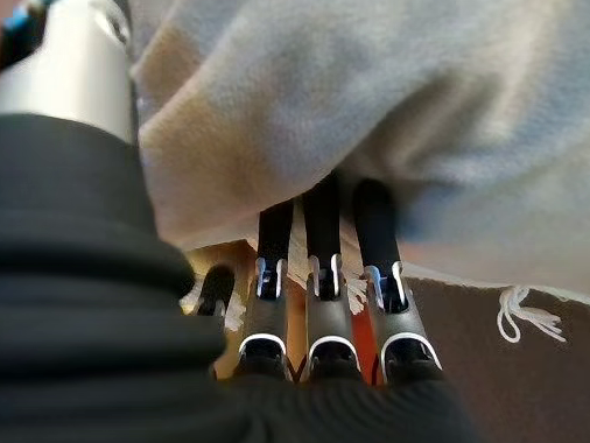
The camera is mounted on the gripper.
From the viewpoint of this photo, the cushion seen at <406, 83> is 91 millimetres away.
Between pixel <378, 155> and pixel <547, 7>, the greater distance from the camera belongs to pixel <378, 155>.
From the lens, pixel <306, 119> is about 98 millimetres away.
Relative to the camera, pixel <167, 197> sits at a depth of 118 millimetres.
